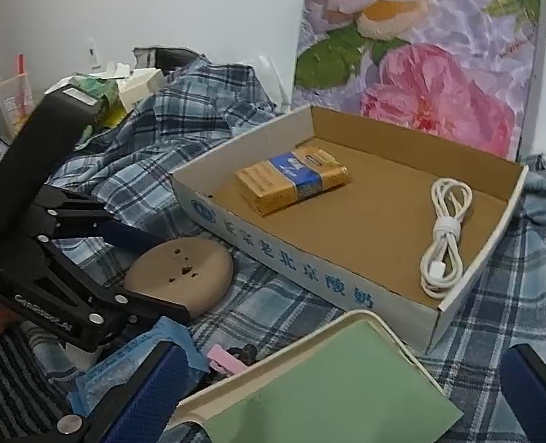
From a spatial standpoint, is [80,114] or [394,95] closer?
[80,114]

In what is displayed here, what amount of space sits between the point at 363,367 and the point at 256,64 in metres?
0.574

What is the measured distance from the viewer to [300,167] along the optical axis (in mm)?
327

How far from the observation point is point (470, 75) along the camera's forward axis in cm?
31.9

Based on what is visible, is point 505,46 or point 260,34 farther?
point 260,34

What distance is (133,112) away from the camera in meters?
0.467

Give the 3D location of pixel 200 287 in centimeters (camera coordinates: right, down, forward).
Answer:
(-4.8, 4.2, 23.8)

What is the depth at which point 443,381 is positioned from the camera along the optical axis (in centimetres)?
16.5

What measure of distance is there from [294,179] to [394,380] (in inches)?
7.83

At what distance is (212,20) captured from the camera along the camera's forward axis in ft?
2.068

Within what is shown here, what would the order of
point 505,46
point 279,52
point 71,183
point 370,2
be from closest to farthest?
point 505,46, point 370,2, point 71,183, point 279,52

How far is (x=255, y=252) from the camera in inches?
10.20

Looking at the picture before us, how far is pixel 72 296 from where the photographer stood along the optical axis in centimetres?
17.1

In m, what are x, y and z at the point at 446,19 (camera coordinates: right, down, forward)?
(0.171, -0.218, 0.319)

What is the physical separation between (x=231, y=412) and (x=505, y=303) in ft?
0.581

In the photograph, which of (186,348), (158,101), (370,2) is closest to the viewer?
(186,348)

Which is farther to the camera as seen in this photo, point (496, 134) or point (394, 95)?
point (394, 95)

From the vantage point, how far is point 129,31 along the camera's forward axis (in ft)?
2.668

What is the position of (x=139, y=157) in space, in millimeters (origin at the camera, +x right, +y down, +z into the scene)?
(-180, -85, 470)

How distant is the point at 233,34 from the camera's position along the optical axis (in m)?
0.614

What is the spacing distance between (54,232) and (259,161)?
21.3 cm

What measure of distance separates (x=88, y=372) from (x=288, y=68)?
54.4cm

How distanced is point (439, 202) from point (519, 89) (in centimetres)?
16.0
